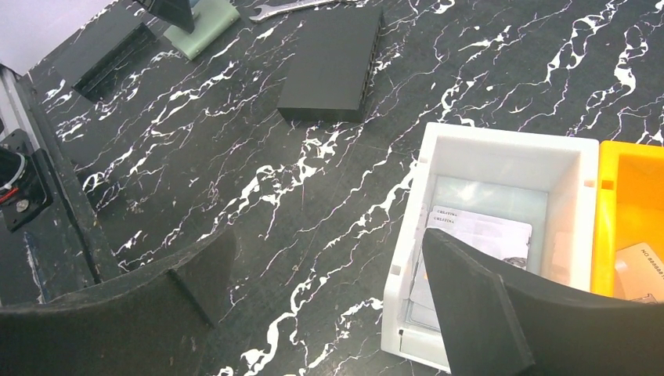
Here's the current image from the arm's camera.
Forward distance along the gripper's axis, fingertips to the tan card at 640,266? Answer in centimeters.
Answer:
3.8 centimeters.
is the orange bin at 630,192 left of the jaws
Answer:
No.
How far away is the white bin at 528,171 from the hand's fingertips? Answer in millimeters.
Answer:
219 millimeters.
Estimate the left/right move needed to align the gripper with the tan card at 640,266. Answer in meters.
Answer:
0.248 meters to the right.
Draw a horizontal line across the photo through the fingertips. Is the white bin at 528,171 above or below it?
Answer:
Above.
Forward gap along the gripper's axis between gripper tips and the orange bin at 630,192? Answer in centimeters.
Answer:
8.1 centimeters.
